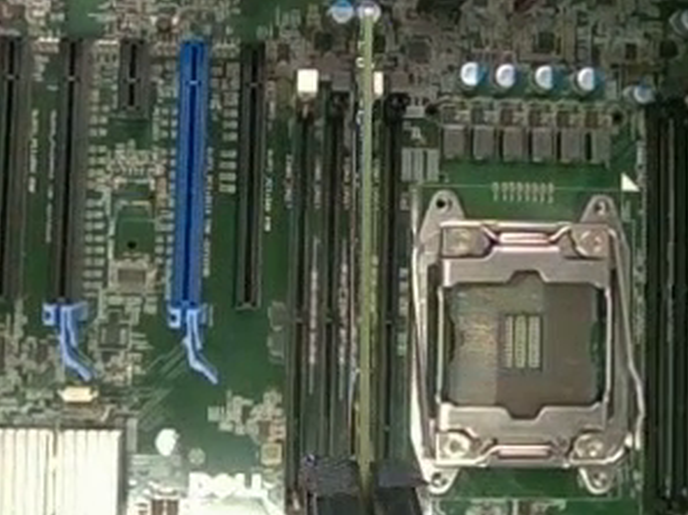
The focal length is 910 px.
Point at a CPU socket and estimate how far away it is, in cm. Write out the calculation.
Location: (527, 379)
Opposite edges: (524, 466), (527, 221)
Apparent span = √((527 − 524)² + (466 − 221)²) = 245 px
Physical span ≈ 8.3 cm
Depth = focal length × physical span ÷ apparent span = 910 × 8.3 ÷ 245 = 30.8 cm
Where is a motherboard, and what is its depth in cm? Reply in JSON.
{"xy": [229, 206], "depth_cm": 31.4}
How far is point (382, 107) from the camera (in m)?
0.317
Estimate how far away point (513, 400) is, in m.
0.311
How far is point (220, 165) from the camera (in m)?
0.314
